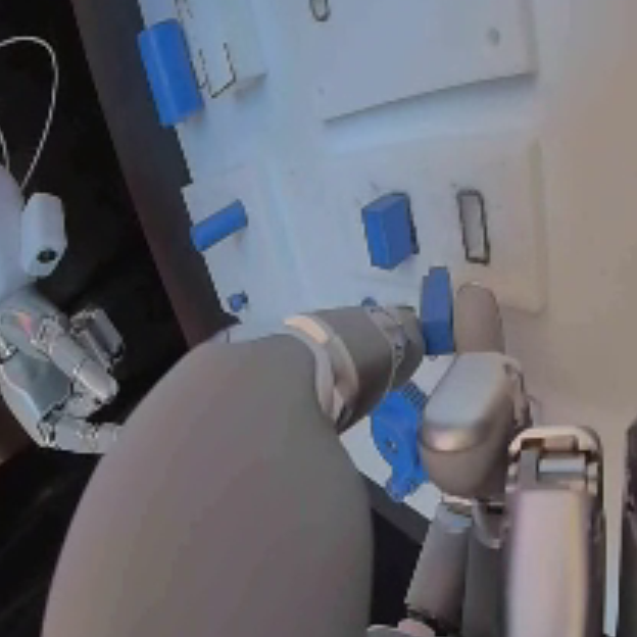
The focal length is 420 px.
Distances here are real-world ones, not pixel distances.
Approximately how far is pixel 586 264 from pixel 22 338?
391 mm

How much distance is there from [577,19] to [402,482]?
0.218m

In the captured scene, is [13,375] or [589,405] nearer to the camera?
[589,405]

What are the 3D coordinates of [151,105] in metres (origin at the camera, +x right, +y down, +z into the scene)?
(-0.175, -0.178, 0.404)

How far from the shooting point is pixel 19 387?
0.319 meters

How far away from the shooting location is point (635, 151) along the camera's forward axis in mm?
99

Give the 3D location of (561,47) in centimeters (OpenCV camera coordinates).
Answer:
(7.1, -7.0, 10.5)

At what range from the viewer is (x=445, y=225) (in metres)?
0.163

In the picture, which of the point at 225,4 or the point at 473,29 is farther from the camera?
the point at 225,4

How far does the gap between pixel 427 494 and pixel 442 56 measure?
0.225 metres

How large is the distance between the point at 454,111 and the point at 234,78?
129 millimetres

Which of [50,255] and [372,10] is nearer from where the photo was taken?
[372,10]

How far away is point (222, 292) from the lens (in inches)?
15.86

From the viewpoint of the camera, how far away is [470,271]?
16.2 centimetres

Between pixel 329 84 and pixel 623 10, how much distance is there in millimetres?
125

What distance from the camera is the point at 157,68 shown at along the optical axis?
272 mm

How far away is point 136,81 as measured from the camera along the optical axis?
415 millimetres

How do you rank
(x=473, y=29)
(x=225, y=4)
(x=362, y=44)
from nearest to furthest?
(x=473, y=29) < (x=362, y=44) < (x=225, y=4)

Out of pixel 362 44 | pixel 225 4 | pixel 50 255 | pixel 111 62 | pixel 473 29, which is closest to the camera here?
pixel 473 29

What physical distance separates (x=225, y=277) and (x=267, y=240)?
0.105 meters

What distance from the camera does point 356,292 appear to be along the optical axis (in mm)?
246

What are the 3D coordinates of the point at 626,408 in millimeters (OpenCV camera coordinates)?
(118, 25, 130)

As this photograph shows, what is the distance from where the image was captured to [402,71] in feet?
0.488
